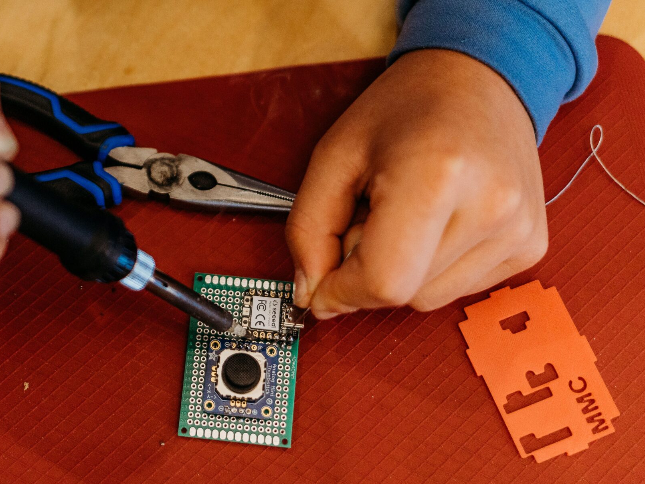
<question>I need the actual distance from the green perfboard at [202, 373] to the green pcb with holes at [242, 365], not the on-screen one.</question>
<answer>0.6 inches</answer>
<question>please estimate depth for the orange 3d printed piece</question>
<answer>10.0 inches</answer>
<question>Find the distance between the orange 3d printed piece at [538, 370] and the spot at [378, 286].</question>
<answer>3.6 inches</answer>
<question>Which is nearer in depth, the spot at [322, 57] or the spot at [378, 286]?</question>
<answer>the spot at [378, 286]</answer>
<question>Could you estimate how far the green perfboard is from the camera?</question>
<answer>9.9 inches</answer>
